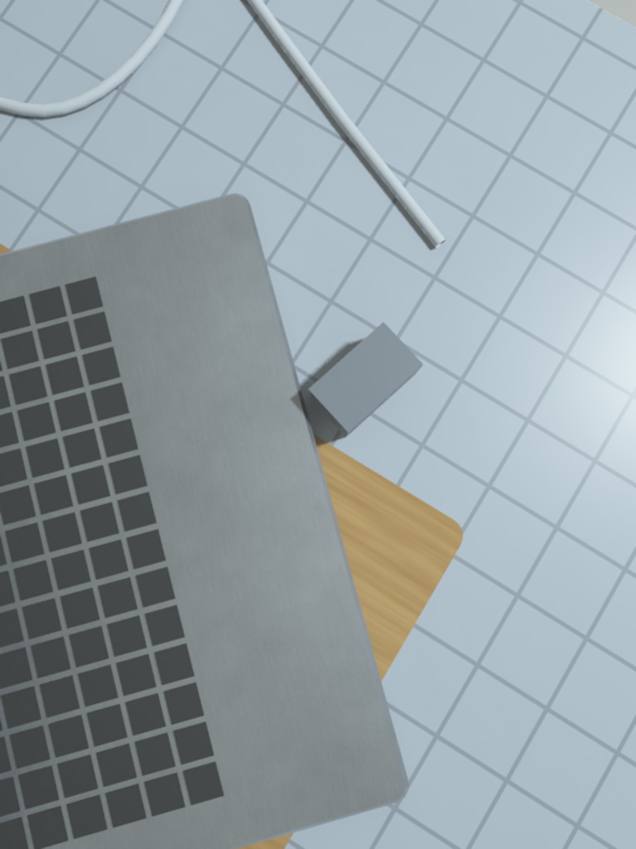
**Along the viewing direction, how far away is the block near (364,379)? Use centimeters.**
That's 33.7 cm.

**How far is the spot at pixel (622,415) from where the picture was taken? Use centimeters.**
Around 36.2 cm.

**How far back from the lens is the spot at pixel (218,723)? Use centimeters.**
About 33.3 cm from the camera.

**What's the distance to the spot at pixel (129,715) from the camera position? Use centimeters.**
Approximately 33.3 cm.

